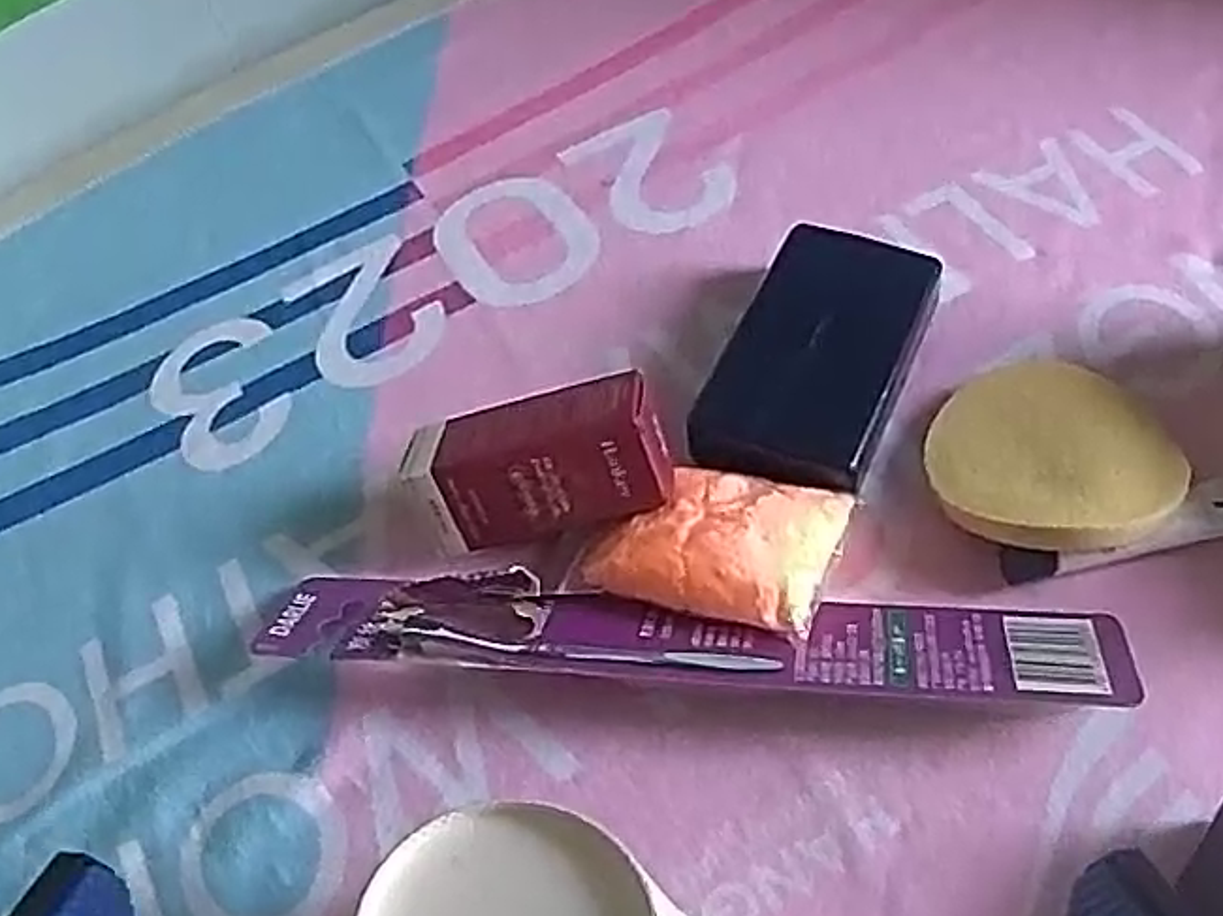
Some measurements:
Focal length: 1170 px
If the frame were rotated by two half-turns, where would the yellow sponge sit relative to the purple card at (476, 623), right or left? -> Right
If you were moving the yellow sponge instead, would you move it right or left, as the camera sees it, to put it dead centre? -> Left
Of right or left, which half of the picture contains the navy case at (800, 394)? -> Right
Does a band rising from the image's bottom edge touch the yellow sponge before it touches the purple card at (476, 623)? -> No
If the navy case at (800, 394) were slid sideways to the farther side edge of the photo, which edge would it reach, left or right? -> Left
